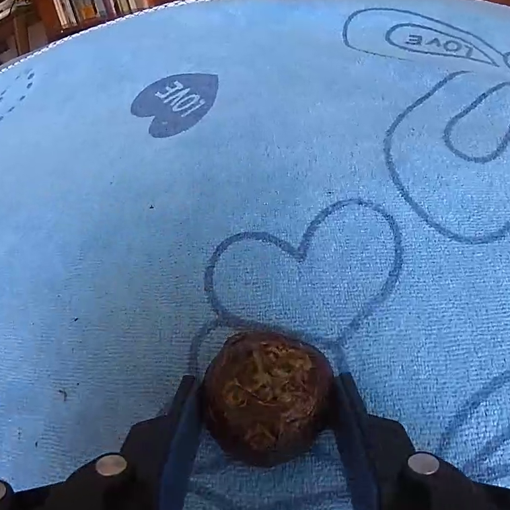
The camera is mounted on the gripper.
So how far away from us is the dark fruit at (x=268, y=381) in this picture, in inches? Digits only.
4.4
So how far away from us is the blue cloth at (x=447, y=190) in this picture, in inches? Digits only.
6.6
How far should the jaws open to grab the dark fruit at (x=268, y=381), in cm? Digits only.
3.6
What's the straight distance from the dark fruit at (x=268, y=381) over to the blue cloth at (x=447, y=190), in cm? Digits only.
11.8
